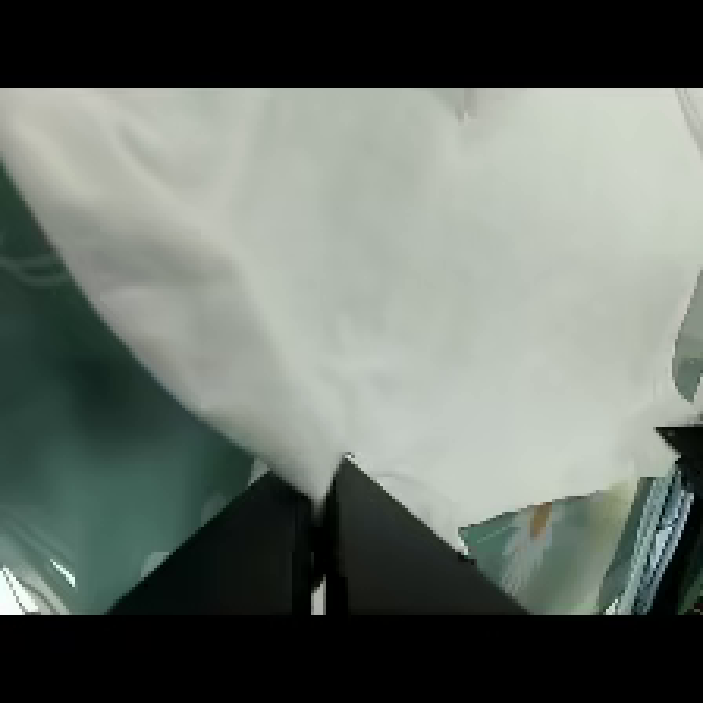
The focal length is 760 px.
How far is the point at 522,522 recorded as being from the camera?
458 mm

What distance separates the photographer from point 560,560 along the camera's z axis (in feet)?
1.890

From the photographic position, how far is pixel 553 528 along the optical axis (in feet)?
1.730

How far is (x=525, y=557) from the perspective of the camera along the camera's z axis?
49.2cm
